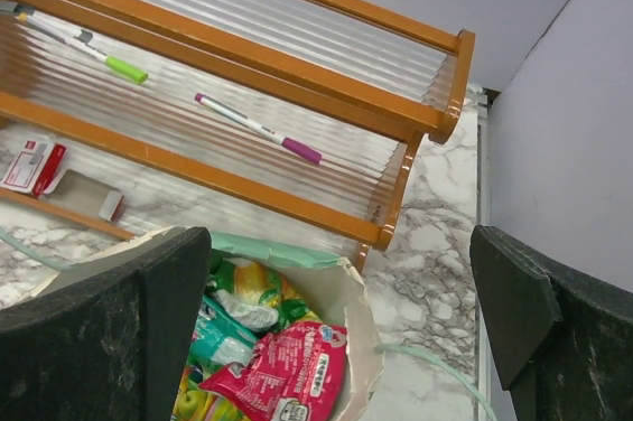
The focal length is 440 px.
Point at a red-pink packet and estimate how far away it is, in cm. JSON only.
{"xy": [287, 390], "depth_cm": 32.2}
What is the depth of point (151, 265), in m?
0.105
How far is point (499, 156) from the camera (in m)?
0.730
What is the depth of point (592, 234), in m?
0.462
